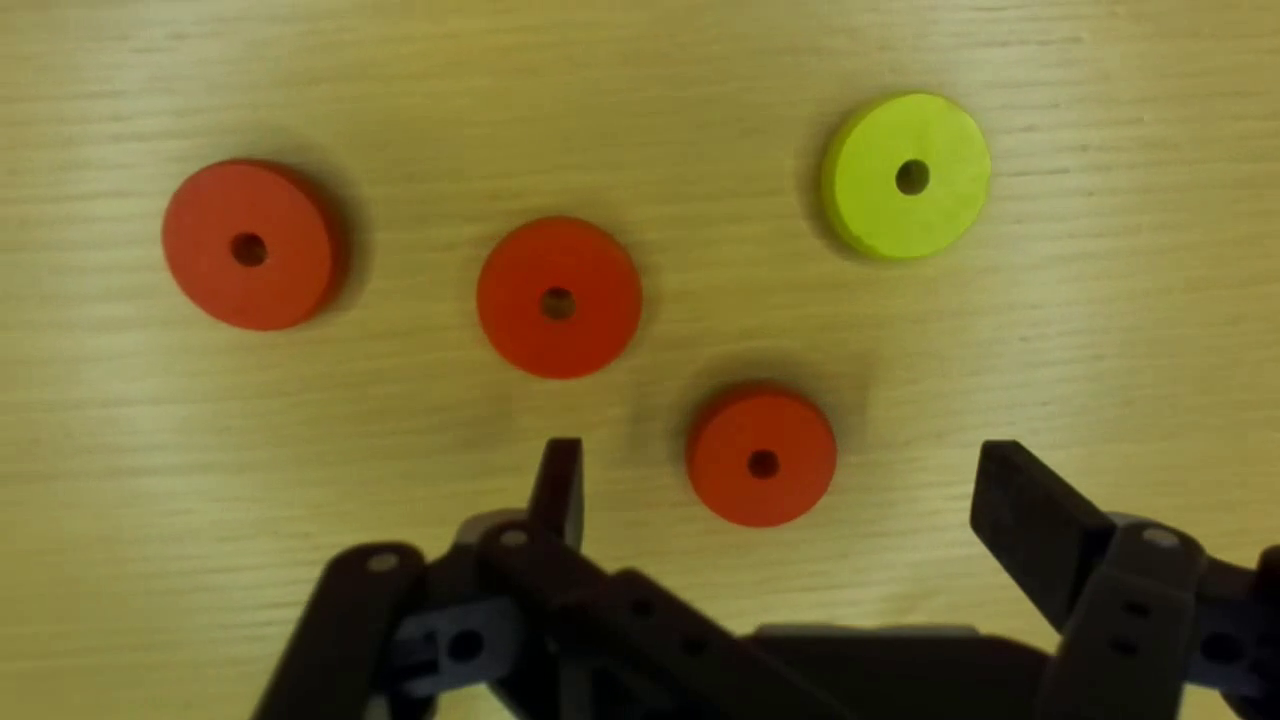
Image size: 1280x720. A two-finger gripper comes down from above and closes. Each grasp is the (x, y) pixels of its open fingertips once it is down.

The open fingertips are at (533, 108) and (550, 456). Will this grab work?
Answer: Yes

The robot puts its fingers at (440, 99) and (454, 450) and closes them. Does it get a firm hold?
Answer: No

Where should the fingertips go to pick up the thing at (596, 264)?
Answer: [[439, 259], [680, 327]]

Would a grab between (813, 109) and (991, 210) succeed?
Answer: Yes

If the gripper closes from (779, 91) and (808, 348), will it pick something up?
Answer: No

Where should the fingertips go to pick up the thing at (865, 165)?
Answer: [[873, 298], [919, 44]]

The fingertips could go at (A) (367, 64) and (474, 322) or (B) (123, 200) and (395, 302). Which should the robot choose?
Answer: B

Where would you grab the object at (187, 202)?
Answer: [[208, 108], [315, 365]]

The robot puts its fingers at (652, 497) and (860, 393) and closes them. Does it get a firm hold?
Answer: Yes

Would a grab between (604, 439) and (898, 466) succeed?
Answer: Yes

